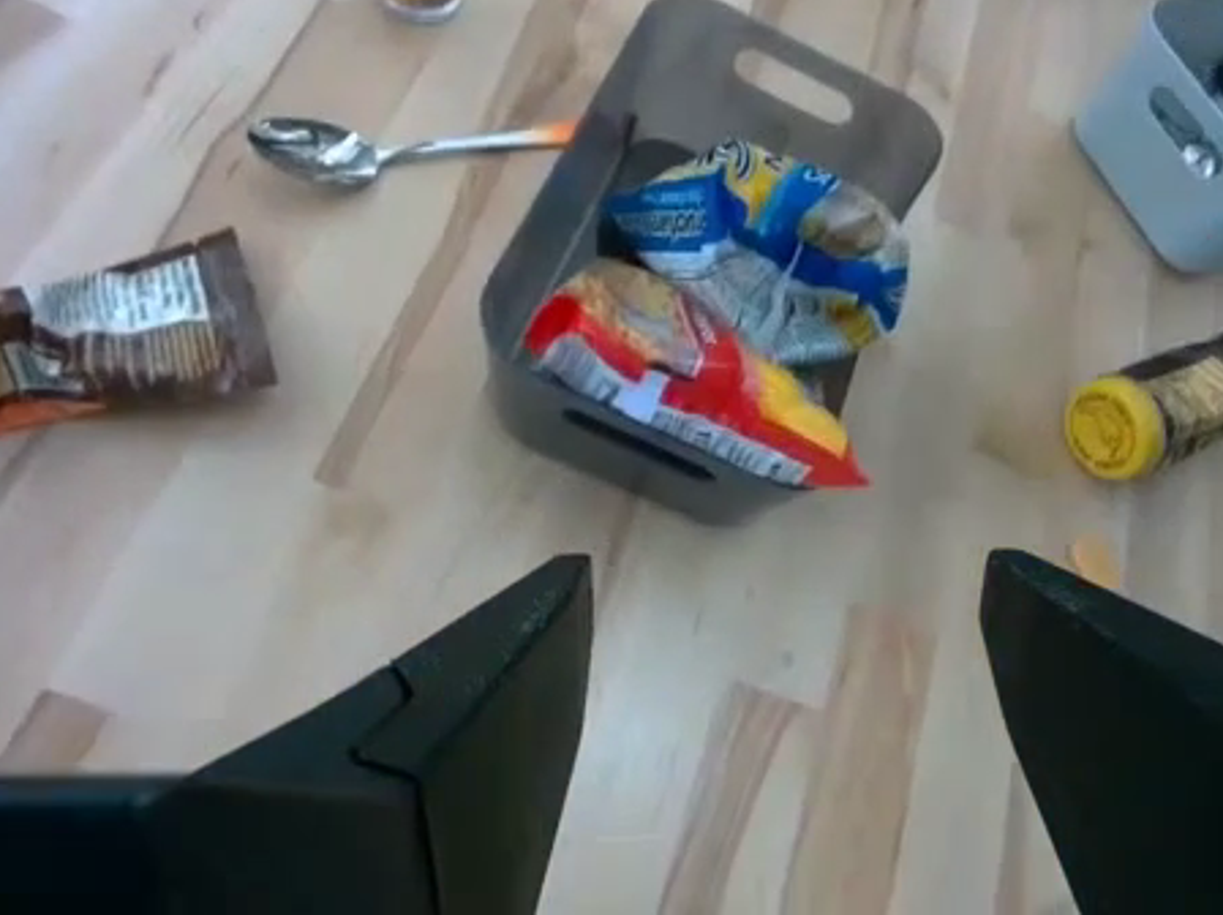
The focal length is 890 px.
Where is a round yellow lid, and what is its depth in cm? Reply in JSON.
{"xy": [1115, 423], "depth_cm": 40.8}
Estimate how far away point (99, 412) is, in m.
0.321
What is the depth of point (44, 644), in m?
0.291
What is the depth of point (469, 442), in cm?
35.7
